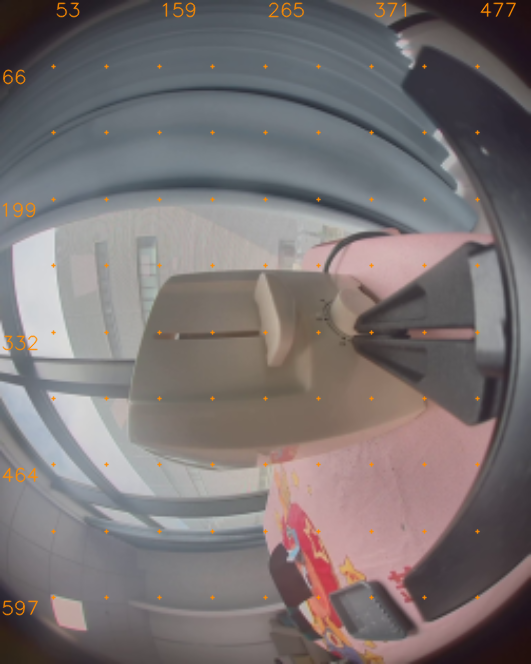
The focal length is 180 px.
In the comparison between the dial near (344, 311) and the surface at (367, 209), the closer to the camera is the dial near (344, 311).
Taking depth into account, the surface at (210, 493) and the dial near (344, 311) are 156.4 centimeters apart.
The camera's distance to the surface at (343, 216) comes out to 36.7 centimeters.
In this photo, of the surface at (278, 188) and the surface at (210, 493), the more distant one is the surface at (210, 493).
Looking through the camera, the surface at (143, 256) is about 46.9 centimeters away.
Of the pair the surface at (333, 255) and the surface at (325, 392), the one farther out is the surface at (333, 255).
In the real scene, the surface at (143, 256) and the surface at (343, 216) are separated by 57.7 centimeters, point to point.
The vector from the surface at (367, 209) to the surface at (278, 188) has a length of 23.2 centimeters.
